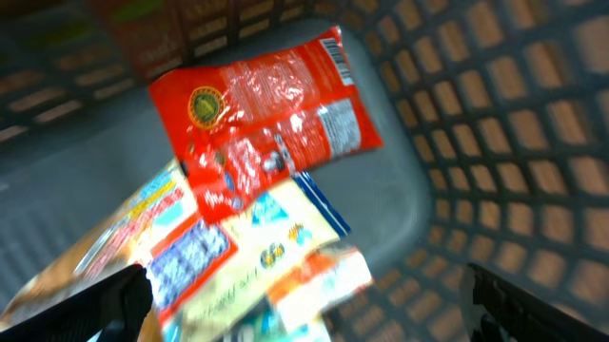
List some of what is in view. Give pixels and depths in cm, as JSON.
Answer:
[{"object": "red packet", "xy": [262, 120], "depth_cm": 22.1}]

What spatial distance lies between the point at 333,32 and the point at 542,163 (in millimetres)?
183

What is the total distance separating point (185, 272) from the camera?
20.9 centimetres

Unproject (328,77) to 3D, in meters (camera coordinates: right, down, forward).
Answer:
(0.018, -0.074, 0.240)

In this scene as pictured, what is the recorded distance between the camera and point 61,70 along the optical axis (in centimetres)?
16.4

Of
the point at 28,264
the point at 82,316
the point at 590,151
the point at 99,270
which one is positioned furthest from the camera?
the point at 28,264

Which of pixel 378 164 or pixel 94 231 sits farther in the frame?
pixel 378 164

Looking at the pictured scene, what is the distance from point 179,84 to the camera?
0.219 metres

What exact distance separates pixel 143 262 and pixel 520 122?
255mm

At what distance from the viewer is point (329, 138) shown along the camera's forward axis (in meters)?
0.236

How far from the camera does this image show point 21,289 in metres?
0.215

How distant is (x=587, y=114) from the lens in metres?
0.156

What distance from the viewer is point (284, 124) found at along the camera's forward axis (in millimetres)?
225

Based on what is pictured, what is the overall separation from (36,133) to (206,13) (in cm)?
14.2

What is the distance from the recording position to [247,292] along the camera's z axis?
220 mm

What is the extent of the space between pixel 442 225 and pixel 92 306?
26.9 centimetres

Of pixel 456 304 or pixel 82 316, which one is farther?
pixel 456 304

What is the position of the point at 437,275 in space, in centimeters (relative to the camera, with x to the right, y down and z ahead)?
(10.3, 8.1, 24.0)
